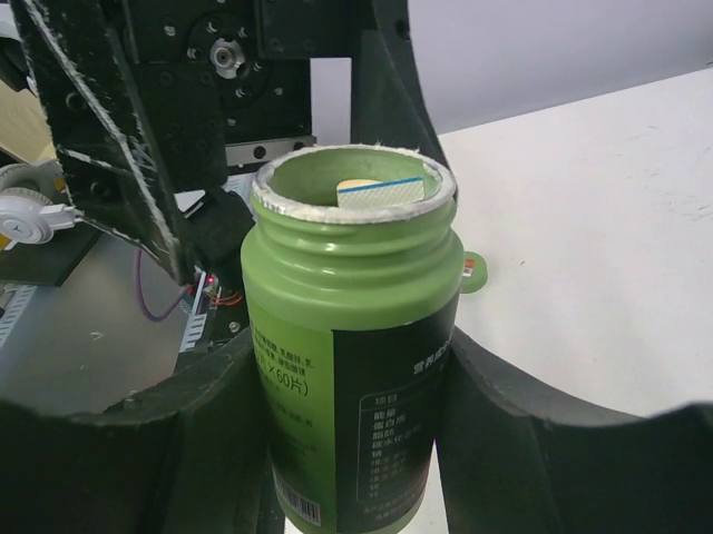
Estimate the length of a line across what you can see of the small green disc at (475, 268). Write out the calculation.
True size ≈ 4.8 cm
Opposite edges: (472, 293), (477, 253)
Apparent size = √((477 − 472)² + (293 − 253)²) = 40 px
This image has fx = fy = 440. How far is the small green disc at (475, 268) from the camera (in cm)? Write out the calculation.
Depth = focal length × true size / apparent size = 440 × 4.8 / 40 = 52.8 cm
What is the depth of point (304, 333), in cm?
8.5
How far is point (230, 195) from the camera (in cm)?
50.4
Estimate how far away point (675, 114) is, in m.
0.579
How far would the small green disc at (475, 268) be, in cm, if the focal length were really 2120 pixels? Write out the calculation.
Depth = focal length × true size / apparent size = 2120 × 4.8 / 40 = 254.4 cm
